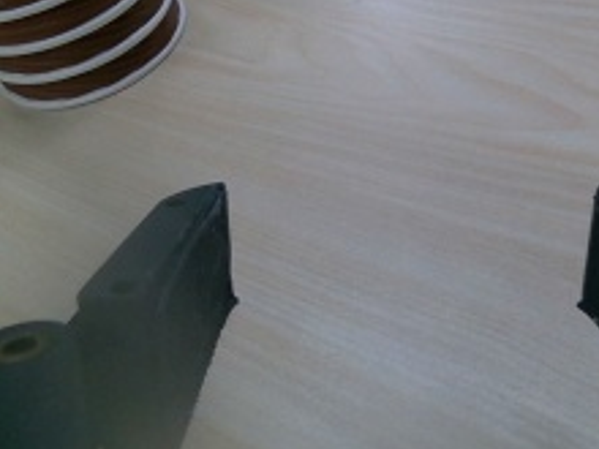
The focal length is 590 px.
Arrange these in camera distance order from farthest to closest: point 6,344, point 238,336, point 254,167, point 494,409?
1. point 254,167
2. point 238,336
3. point 494,409
4. point 6,344

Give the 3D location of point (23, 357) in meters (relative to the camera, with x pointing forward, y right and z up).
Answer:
(0.066, -0.029, -0.014)

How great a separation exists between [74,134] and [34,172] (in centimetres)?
2.1

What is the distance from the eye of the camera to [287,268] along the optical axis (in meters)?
0.179

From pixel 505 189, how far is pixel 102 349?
13.8 cm

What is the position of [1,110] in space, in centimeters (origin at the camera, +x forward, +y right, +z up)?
(26.1, -12.6, 4.9)

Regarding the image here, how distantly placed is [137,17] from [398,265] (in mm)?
148

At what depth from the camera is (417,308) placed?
0.530ft

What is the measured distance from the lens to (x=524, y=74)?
0.660 ft

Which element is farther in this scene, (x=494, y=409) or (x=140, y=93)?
(x=140, y=93)

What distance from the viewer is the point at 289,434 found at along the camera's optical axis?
151mm

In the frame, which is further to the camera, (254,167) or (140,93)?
(140,93)

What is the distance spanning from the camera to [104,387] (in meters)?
0.073

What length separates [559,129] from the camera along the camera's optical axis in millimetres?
184

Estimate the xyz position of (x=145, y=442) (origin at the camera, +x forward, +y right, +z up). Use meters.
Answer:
(0.077, -0.019, -0.027)

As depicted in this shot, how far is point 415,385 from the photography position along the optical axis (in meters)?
0.150

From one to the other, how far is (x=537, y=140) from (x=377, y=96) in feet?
0.195

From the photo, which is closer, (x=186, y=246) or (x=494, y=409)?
(x=186, y=246)

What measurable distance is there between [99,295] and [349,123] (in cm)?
14.8

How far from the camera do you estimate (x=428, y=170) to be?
18.7 cm

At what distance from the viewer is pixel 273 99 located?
22.4 cm

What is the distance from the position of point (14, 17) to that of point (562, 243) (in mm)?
198

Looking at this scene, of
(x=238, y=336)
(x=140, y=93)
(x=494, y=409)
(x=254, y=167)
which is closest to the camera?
(x=494, y=409)
